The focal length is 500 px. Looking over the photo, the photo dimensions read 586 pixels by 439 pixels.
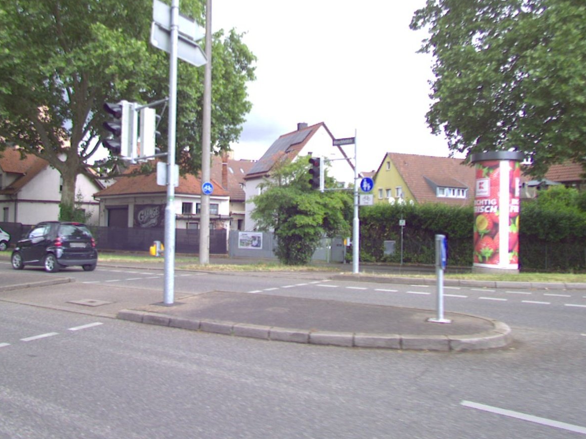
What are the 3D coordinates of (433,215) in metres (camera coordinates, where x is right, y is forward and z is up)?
(7.71, 29.12, 0.22)

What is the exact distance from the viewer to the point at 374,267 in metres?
29.3

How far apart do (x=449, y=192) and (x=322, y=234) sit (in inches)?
1491

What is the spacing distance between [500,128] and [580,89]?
571cm

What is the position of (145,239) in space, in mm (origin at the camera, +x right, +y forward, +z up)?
(-9372, 30924, -1240)

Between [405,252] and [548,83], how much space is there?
15.7 m

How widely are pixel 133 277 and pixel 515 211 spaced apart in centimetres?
1259

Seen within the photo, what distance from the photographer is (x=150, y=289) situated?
10798mm

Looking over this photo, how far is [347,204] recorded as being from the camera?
2270cm

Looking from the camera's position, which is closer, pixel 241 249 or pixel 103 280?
pixel 103 280

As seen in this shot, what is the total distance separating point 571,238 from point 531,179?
36.2 feet

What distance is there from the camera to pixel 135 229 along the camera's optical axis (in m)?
35.1

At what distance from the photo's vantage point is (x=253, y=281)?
13.3 metres

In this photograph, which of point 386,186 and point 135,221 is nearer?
point 135,221

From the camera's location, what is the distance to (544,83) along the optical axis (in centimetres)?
1590

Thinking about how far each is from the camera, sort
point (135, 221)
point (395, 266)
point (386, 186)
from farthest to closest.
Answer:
point (386, 186), point (135, 221), point (395, 266)

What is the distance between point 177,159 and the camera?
7765 mm

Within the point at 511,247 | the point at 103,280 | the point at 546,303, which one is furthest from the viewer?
the point at 511,247

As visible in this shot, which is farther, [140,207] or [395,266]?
[140,207]

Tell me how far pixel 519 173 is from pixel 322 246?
27.2 feet

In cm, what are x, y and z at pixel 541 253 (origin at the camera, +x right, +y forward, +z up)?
(1403, 3064, -187)

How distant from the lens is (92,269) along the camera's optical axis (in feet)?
46.5

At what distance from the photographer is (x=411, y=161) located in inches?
2341
